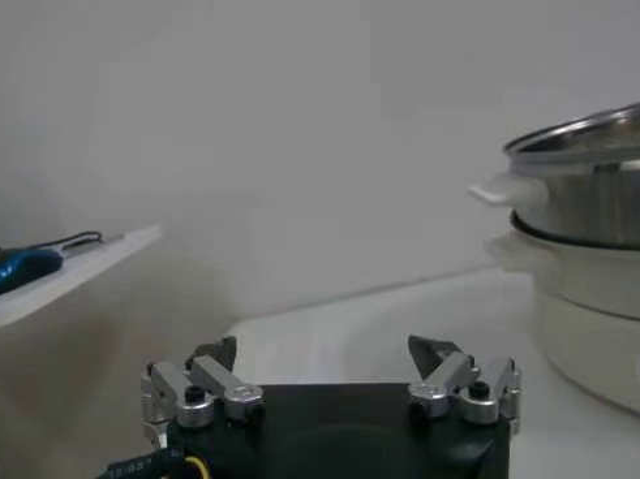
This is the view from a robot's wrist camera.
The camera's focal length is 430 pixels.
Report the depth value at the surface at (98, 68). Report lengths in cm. Somewhere near 68.5cm.
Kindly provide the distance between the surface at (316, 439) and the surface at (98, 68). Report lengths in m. 0.741m
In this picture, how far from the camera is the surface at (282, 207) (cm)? 72.6cm or so.
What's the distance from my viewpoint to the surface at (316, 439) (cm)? Depth: 13.7cm.
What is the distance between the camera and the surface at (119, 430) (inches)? 33.7in.
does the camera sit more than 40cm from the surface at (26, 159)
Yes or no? yes
